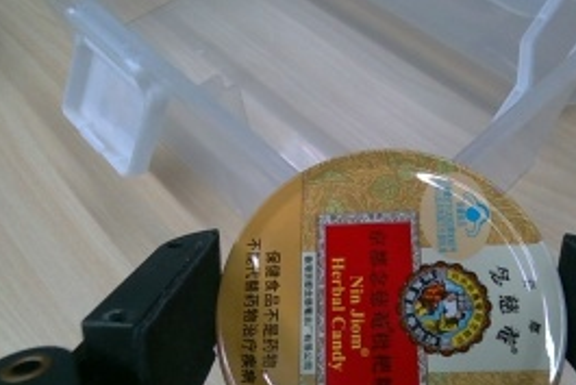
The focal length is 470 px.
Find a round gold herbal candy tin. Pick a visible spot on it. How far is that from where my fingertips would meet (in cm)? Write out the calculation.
Where the fingertips would meet: at (377, 260), depth ≈ 11.2 cm
Round gold herbal candy tin: at (390, 307), depth ≈ 8.6 cm
Ahead = object depth − fingertip depth = 8.6 − 11.2 = -2.6 cm
Right of the fingertips ≈ 0.0 cm
Down from the fingertips ≈ 0.7 cm
Total distance = √(ahead² + right² + down²) = √((-2.6)² + 0.0² + 0.7²) = 2.7 cm
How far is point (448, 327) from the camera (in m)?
0.084
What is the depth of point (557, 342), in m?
0.083
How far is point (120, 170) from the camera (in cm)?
22.8
